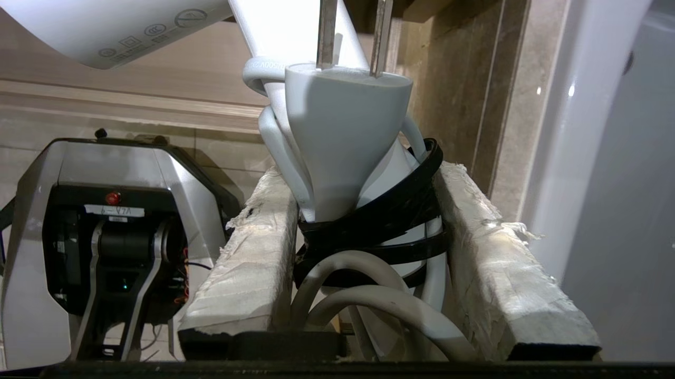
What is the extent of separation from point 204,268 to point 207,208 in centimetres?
14.4

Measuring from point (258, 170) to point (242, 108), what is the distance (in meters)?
0.317

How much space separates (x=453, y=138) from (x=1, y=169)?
45.56 inches

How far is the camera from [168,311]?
86.9 cm

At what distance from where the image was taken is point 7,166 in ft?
2.979

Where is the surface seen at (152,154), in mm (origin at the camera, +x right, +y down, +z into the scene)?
(-404, -77, 726)

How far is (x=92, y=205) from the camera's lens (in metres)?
0.741

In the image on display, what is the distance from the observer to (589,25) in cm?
42.3

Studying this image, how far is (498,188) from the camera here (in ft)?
1.561

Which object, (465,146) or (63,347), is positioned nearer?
(465,146)

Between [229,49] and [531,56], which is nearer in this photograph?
[531,56]

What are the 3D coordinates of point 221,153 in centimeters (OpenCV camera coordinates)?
(-33.9, -10.4, 97.2)

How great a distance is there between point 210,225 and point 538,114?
0.678 m

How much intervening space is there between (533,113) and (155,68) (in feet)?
2.211

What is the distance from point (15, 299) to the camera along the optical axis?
764 mm

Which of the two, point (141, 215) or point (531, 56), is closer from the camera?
point (531, 56)

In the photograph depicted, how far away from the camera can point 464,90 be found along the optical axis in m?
0.578

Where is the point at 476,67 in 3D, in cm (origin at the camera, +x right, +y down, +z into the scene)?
(21.8, -19.7, 54.2)

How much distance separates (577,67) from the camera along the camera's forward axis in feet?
1.424

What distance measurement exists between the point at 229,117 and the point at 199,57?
168 mm

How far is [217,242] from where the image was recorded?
0.793 metres
